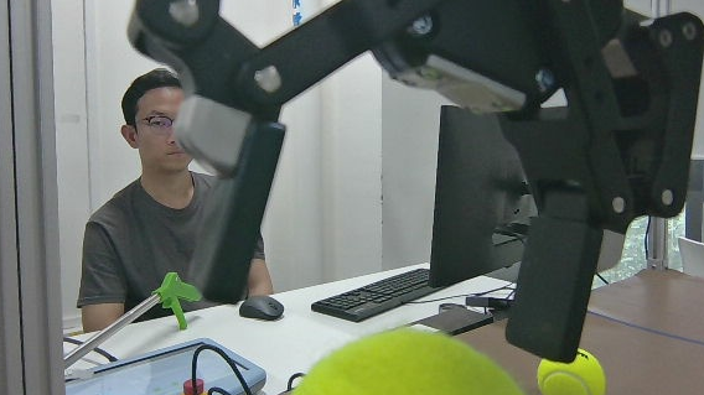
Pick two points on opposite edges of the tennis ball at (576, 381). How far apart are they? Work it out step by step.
True span ~ 6.7 cm
Edge pixels: (541, 392), (603, 374)
Span in pixels = sqrt((603 - 541)**2 + (392 - 374)**2) = 65 px
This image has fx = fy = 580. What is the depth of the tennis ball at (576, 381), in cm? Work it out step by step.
Depth = focal length * true span / span in pixels = 580 * 6.7 / 65 = 59.8 cm
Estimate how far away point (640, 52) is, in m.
0.16
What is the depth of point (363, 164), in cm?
245.3
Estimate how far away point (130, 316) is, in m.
1.04
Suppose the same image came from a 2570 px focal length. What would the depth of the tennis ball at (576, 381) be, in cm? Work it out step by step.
Depth = focal length * true span / span in pixels = 2570 * 6.7 / 65 = 264.9 cm
